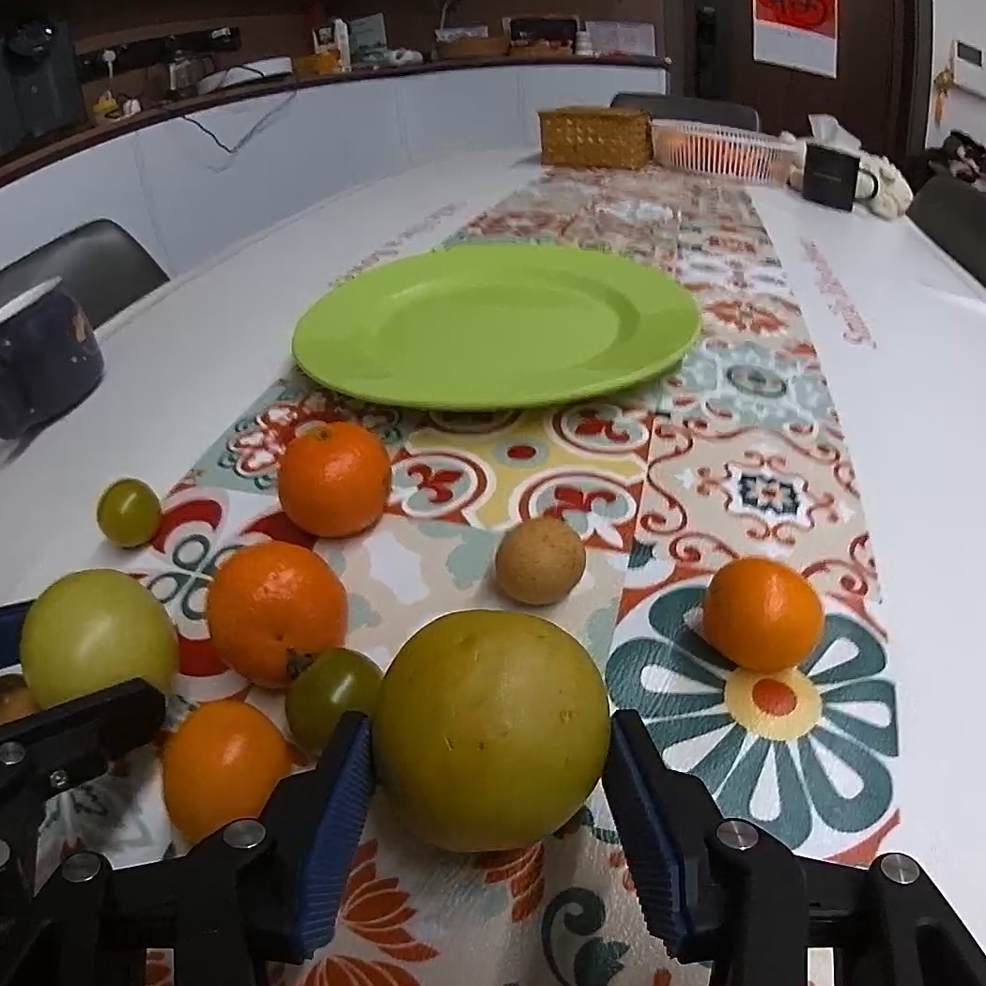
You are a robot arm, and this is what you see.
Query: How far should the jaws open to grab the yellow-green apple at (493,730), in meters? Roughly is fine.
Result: 0.04 m.
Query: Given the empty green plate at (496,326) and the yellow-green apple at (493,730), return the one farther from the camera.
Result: The empty green plate.
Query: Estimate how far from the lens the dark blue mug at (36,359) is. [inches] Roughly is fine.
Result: 11 in.
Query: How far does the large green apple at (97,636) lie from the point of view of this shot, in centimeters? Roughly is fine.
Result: 12 cm.
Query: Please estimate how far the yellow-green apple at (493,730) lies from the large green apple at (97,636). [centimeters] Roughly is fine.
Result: 10 cm.
